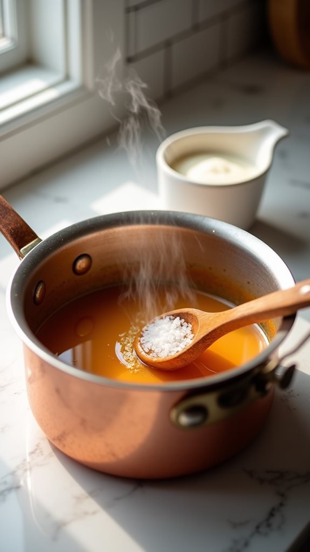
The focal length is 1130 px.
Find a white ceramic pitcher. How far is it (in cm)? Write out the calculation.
Pixel: (211, 193)
Endpoints: (159, 194), (287, 133)
Span in the image = √((287 - 159)² + (194 - 133)²) = 142 px
True span ≈ 11.5 cm
Depth = focal length · true span / span in the image = 1130 · 11.5 / 142 = 91.5 cm
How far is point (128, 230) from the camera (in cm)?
80.4
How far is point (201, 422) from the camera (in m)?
0.665
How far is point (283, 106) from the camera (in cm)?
114.1
